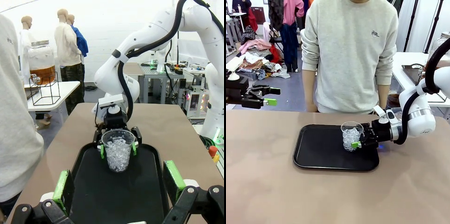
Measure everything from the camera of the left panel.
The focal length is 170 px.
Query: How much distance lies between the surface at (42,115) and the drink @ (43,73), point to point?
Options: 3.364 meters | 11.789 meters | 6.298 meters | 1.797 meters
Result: 1.797 meters
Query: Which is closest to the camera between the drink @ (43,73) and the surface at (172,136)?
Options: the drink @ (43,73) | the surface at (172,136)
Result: the surface at (172,136)
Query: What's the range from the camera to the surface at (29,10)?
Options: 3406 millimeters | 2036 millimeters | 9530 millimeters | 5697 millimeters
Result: 3406 millimeters
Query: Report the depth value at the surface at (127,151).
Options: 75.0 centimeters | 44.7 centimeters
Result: 44.7 centimeters
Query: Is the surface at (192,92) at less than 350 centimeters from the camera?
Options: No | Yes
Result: Yes
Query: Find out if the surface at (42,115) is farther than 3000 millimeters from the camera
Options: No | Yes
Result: No
